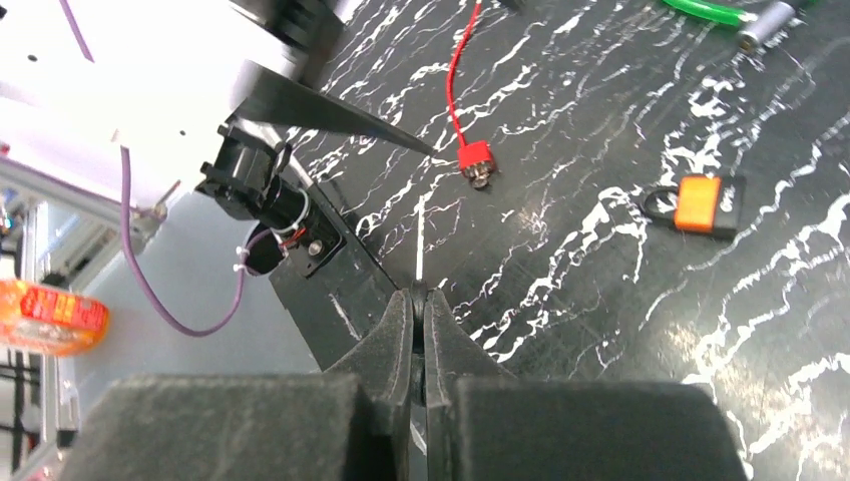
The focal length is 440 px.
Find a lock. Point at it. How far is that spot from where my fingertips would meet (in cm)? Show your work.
Where the fingertips would meet: at (402, 296), depth ≈ 14.9 cm
Lock: at (710, 195), depth ≈ 33.0 cm
Forward = object depth − fingertip depth = 33.0 − 14.9 = 18.1 cm
Right of the fingertips ≈ 22.6 cm
Down from the fingertips ≈ -5.5 cm
Distance = √(forward² + right² + down²) = √(18.1² + 22.6² + (-5.5)²) = 29.5 cm
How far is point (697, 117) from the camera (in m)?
0.382
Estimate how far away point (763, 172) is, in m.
0.340
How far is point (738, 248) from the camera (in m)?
0.327
